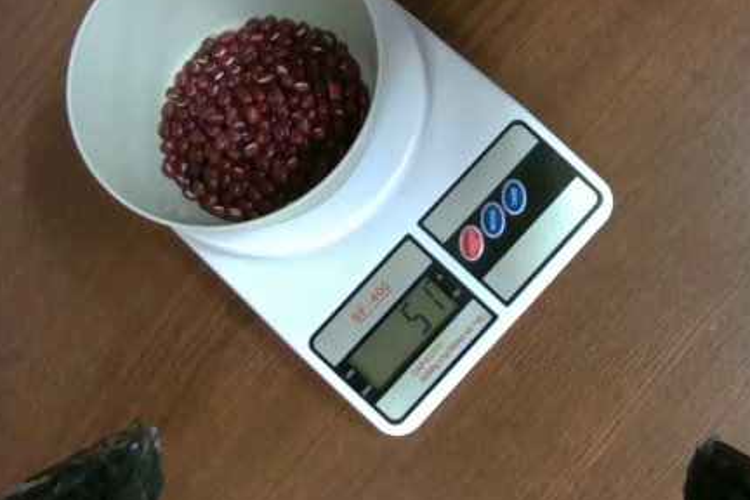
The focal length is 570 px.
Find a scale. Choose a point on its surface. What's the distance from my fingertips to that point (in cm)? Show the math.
Where the fingertips would meet: at (427, 468), depth ≈ 9.5 cm
Scale: at (391, 282), depth ≈ 25.5 cm
Ahead = object depth − fingertip depth = 25.5 − 9.5 = 16.0 cm
Right of the fingertips ≈ -1.8 cm
Down from the fingertips ≈ -2.8 cm
Straight-line distance = √(ahead² + right² + down²) = √(16.0² + (-1.8)² + (-2.8)²) = 16.3 cm
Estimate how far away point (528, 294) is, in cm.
25.5
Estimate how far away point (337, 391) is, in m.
0.25
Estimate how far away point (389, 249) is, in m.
0.26
